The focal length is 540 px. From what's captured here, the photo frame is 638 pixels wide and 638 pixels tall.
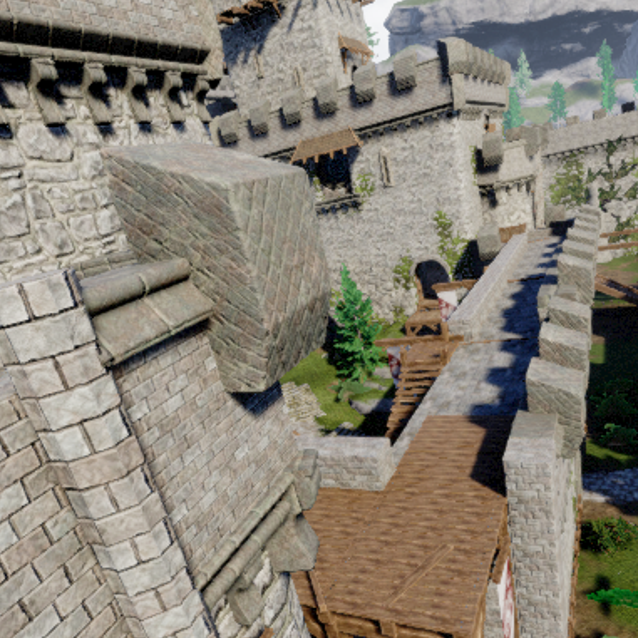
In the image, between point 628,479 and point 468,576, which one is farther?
point 628,479

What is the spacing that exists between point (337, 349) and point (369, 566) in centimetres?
3193

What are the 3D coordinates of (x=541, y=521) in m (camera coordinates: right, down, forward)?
(5.00, 4.55, 11.33)

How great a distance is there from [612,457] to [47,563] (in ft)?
104

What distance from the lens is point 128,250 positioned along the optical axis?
360 inches

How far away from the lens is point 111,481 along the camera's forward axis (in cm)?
375

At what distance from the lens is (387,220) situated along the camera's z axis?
143 feet

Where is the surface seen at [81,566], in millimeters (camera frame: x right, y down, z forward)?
(-1851, 1933, 3940)

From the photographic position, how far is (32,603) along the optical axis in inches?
141

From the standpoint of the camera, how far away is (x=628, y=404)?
3222cm

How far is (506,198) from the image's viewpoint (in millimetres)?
44400

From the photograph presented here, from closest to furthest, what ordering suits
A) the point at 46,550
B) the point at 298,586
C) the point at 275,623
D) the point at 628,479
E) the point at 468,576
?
the point at 46,550 → the point at 275,623 → the point at 468,576 → the point at 298,586 → the point at 628,479

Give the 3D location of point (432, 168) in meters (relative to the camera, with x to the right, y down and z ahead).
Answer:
(8.32, -10.56, 41.11)

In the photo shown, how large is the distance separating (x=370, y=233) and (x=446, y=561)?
120 ft

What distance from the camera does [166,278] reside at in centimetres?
453

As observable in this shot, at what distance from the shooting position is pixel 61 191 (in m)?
9.07

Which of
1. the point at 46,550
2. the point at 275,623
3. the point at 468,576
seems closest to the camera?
the point at 46,550

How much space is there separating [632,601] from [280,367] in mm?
21189

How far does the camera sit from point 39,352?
11.5 feet

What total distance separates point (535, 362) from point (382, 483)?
5.03m

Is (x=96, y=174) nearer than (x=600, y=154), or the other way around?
(x=96, y=174)

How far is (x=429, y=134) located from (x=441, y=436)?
30492 mm

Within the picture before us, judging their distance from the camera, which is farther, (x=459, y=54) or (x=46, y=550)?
(x=459, y=54)
